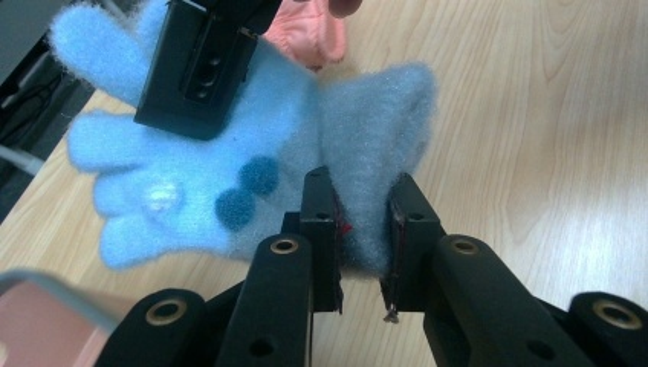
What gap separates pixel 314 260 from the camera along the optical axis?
76mm

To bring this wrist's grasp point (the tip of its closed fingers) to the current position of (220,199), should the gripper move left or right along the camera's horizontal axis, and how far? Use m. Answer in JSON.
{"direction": "left", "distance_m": 0.046}

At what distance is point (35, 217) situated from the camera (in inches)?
13.54

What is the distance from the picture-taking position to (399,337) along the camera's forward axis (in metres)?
0.201

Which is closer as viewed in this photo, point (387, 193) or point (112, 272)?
point (387, 193)

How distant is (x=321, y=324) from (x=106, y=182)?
0.510 ft

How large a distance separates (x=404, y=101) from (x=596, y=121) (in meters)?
0.205

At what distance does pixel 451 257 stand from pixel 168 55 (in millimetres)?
87

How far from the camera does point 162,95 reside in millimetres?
95

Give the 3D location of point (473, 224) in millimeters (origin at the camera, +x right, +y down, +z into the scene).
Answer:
(97, 26, 215)

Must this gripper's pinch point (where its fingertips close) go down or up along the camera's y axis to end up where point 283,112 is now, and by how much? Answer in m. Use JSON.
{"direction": "up", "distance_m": 0.031}

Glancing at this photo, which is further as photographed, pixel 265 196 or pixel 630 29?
pixel 630 29

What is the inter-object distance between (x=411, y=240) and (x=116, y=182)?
10.3 cm

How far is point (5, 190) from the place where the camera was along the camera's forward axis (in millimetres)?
1367

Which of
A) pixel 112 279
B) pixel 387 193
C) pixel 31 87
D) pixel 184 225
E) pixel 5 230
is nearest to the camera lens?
pixel 387 193

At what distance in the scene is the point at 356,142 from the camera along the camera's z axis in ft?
0.303

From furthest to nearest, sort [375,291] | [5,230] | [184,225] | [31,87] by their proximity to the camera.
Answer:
[31,87]
[5,230]
[375,291]
[184,225]

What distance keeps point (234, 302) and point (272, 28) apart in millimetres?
284

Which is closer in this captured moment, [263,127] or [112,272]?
[263,127]

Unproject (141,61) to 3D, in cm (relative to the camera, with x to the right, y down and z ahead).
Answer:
(-5.4, -3.6, 9.7)

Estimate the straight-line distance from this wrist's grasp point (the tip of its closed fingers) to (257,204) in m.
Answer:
0.032

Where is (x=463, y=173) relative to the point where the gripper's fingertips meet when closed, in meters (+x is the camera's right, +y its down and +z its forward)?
(0.088, -0.015, 0.117)

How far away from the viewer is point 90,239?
1.012 feet

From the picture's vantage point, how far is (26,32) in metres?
1.224

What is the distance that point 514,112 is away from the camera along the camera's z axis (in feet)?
0.782

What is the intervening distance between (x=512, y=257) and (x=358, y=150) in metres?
0.161

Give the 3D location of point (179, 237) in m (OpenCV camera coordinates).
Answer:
(-0.050, 0.019, 0.115)
